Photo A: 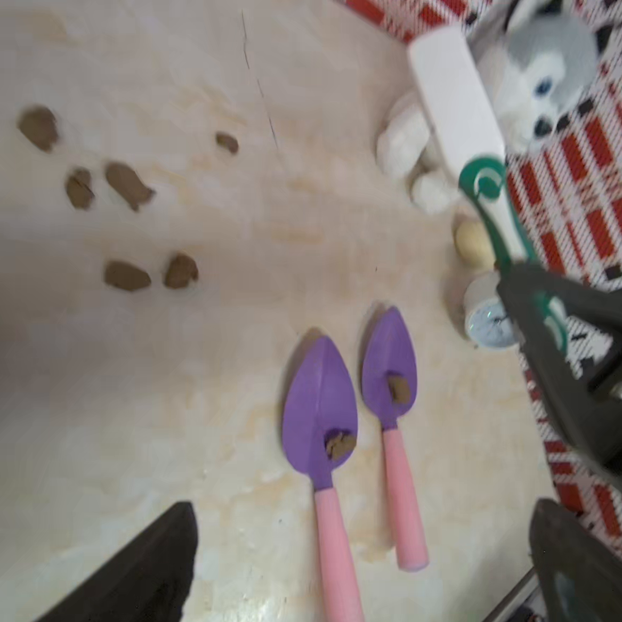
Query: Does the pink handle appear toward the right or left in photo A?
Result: right
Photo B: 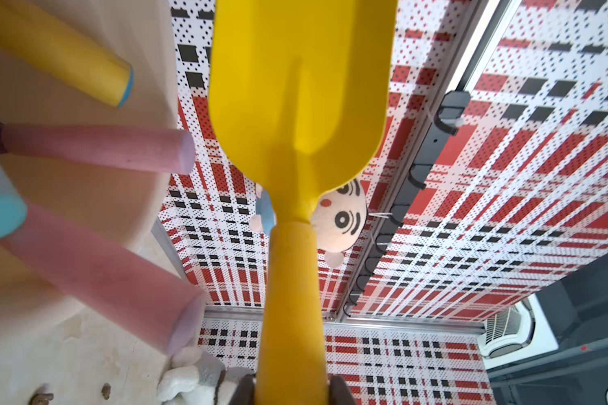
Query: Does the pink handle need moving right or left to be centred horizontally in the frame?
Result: right
